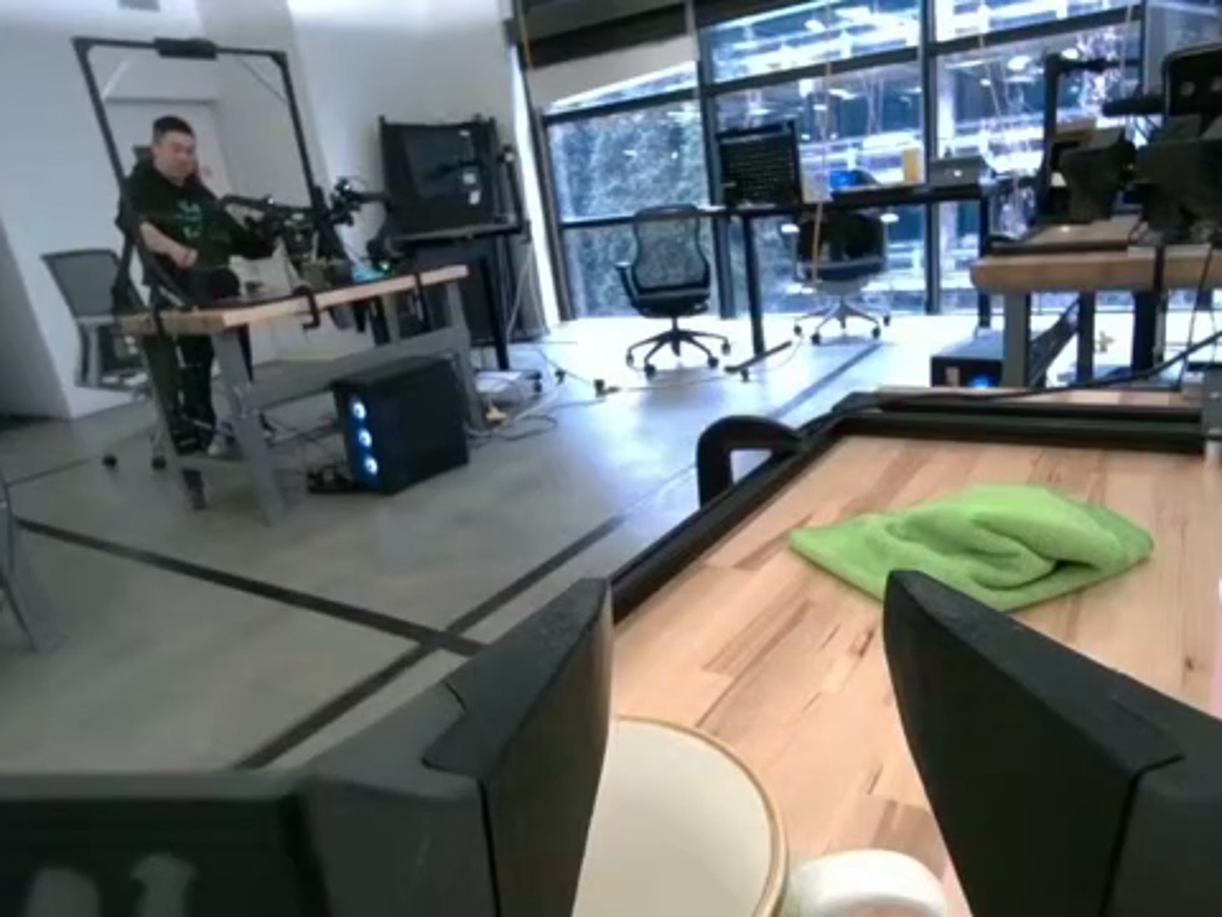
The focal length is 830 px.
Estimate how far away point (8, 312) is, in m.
4.448
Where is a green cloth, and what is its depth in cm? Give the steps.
Pixel: (1011, 543)
Endpoints: (795, 548), (1151, 548)
Apparent size = 1151 − 795 = 356 px
Physical size ≈ 21.8 cm
Distance = focal length × physical size / apparent size = 830 × 21.8 / 356 = 50.8 cm
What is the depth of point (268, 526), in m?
3.261
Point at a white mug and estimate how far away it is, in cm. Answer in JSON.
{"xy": [686, 841], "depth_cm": 18.4}
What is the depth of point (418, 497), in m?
3.393
